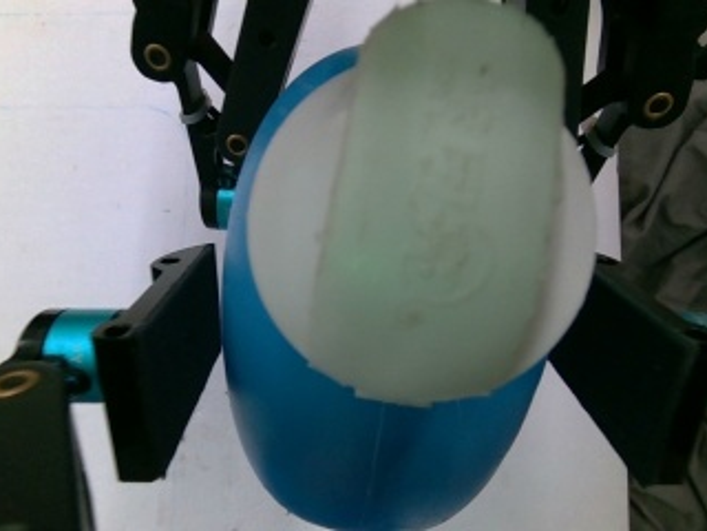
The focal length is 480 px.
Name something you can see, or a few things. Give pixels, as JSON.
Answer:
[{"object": "bottle", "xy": [356, 465]}, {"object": "cap", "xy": [445, 222]}]

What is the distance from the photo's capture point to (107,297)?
32.0 cm

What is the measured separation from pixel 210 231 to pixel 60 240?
0.106 metres

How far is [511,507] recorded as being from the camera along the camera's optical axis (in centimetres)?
31.1

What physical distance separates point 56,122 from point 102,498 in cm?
26.2

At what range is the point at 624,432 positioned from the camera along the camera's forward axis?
82 mm

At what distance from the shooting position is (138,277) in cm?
32.2

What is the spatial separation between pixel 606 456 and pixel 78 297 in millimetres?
369

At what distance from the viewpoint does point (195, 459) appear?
30.9 centimetres

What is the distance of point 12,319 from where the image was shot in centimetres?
31.7

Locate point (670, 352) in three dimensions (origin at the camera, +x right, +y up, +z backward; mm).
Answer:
(46, -13, -70)

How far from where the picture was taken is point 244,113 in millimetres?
105

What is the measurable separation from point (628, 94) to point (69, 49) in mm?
378

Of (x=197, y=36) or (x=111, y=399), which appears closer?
(x=111, y=399)

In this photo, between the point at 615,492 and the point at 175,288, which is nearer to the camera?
the point at 175,288

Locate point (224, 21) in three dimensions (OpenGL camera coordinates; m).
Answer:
(-0.095, 0.180, -0.346)

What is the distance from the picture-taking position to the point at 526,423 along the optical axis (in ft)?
1.044

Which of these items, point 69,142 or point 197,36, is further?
point 69,142
